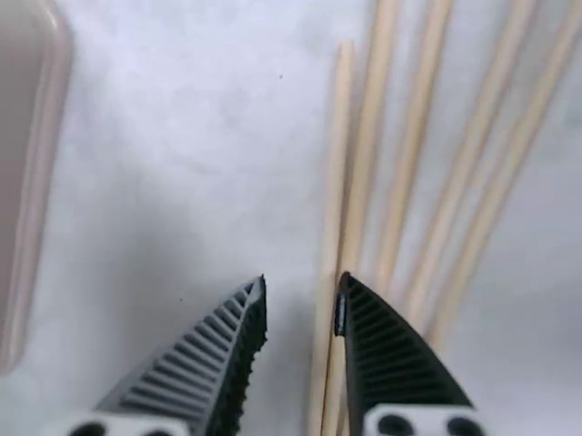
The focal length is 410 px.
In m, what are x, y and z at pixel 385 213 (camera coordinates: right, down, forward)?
(0.031, 0.000, 0.124)

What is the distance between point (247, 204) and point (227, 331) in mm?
40

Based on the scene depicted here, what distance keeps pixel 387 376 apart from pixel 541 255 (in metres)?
0.071

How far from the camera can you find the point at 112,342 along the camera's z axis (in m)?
0.152

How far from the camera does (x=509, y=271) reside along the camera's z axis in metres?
0.130

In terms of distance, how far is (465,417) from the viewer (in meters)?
0.076

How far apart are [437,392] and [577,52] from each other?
0.299 ft

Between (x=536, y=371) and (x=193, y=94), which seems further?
(x=536, y=371)

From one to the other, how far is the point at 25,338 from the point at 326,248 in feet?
0.382

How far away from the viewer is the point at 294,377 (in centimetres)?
15.2

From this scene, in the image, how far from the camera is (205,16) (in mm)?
109

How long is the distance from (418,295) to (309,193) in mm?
50

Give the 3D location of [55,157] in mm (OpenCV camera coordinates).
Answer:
(-68, -17, 126)

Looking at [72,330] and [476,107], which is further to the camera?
[72,330]

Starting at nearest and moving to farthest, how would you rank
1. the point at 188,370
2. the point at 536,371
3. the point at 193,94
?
the point at 188,370, the point at 193,94, the point at 536,371

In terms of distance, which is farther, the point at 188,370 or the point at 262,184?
the point at 262,184

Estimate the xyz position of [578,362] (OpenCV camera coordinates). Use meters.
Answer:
(0.102, 0.052, 0.142)

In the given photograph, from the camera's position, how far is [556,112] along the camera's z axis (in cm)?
11.1

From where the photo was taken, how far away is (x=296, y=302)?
0.140 meters

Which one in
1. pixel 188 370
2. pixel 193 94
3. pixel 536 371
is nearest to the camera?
pixel 188 370

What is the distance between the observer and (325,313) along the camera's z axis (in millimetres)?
141

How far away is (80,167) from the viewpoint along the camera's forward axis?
0.416 feet

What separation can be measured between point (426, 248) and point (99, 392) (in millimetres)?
134
